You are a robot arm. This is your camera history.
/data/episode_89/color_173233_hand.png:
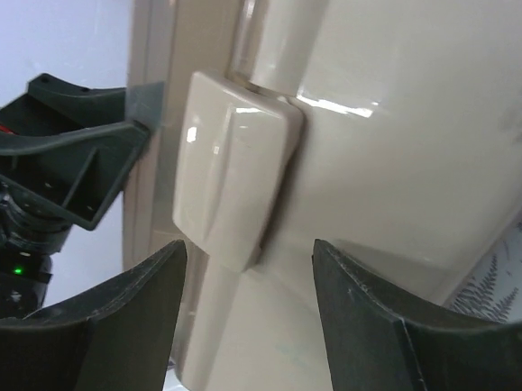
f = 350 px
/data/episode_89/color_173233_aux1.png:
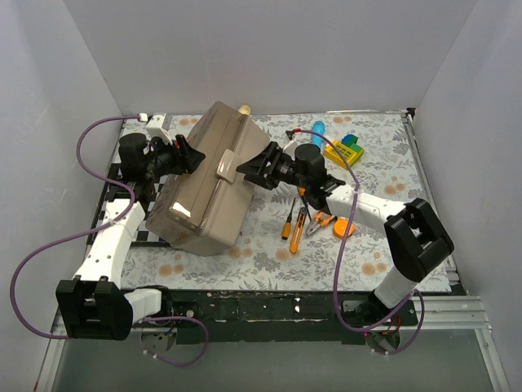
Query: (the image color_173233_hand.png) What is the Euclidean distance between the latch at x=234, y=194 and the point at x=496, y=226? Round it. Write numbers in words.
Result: ten centimetres
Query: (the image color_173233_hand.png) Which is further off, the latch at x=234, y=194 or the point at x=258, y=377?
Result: the point at x=258, y=377
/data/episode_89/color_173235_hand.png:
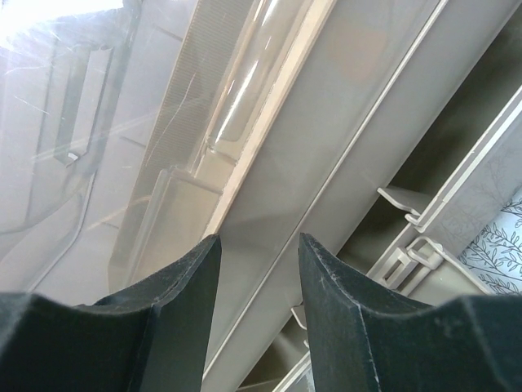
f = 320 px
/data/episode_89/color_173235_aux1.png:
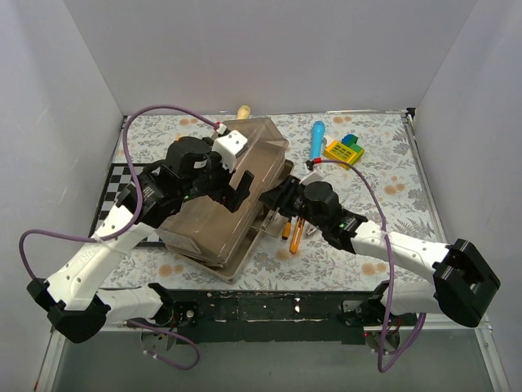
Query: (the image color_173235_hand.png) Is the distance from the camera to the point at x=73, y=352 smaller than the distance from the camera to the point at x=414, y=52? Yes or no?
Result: yes
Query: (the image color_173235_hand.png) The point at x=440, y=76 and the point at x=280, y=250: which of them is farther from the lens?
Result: the point at x=280, y=250
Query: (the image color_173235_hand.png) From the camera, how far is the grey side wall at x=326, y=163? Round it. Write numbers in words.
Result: fifteen centimetres
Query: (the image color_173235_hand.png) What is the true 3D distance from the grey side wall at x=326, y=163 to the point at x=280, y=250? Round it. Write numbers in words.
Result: five centimetres
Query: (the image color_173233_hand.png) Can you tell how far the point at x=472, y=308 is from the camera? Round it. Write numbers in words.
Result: twenty-eight centimetres
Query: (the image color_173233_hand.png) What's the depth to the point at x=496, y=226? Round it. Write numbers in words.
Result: eleven centimetres
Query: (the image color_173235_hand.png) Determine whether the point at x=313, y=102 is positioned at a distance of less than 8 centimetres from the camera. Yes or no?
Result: no
